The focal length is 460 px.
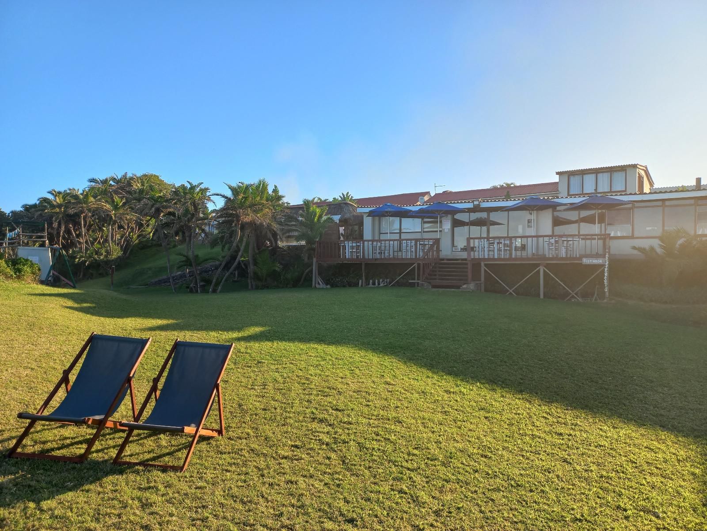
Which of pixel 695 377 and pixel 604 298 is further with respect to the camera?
pixel 604 298

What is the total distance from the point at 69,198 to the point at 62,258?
22.2 feet

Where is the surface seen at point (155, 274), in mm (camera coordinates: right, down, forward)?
(-13034, 596, 30578)

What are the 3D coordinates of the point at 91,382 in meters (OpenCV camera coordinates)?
(-2.73, 1.22, 4.83)

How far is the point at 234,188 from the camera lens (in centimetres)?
2069

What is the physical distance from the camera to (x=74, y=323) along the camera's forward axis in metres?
9.99

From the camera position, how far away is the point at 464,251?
66.9 ft

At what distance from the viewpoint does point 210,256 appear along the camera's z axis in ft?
102

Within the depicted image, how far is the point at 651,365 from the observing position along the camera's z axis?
7840 mm

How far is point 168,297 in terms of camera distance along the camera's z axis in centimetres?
1816

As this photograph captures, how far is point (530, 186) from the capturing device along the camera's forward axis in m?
35.7

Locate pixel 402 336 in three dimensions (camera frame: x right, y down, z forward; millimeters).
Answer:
(962, 1405, 9156)

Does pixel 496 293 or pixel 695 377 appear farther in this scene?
pixel 496 293

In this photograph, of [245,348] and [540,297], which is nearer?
[245,348]

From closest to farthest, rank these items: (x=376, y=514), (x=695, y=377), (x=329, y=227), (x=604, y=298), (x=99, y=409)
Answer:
(x=376, y=514), (x=99, y=409), (x=695, y=377), (x=604, y=298), (x=329, y=227)

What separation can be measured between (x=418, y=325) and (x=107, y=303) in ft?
30.1

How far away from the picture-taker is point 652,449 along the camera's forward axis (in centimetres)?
466

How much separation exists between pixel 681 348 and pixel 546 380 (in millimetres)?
4428

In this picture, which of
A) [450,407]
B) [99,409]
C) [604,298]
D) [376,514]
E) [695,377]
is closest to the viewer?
[376,514]

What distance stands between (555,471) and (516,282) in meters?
14.7

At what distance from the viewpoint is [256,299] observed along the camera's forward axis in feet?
49.4

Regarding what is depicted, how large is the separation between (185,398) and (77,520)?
1.51 metres

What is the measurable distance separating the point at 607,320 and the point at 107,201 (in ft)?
114
